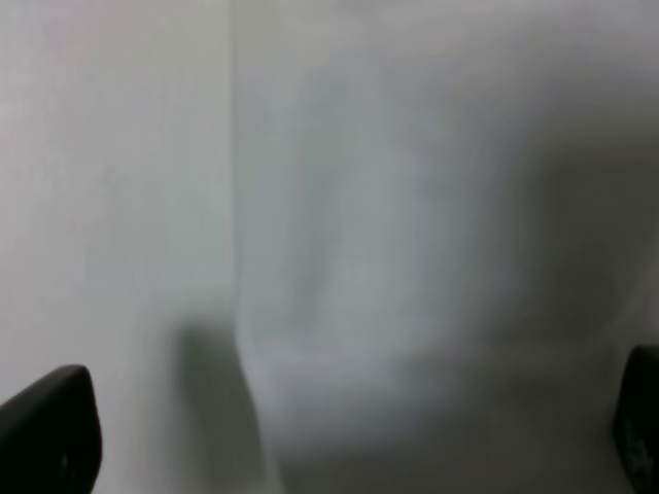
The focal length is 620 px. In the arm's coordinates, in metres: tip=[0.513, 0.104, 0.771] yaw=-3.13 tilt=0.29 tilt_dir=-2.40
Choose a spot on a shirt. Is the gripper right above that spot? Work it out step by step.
Shirt: pixel (412, 257)
Spot straight below the gripper: (330, 364)
Offset right in the picture: about 0.019 m
Offset up in the picture: about 0.025 m
Picture right, in the arm's axes = (cos(yaw), sin(yaw)) = (cos(-3.13), sin(-3.13)) = (-1.000, -0.012)
Picture up, in the arm's axes = (-sin(yaw), cos(yaw)) = (0.012, -1.000)
Move = offset right * picture right + offset up * picture up = 0.019 * (-1.000, -0.012) + 0.025 * (0.012, -1.000) = (-0.019, -0.025) m
Goal = tip + move = (0.513, 0.104) + (-0.019, -0.025) = (0.494, 0.079) m
Distance to move = sqrt((-0.019)^2 + (-0.025)^2) = 0.031 m
Lined up (within 0.02 m)? 0.031 >= 0.02, so no
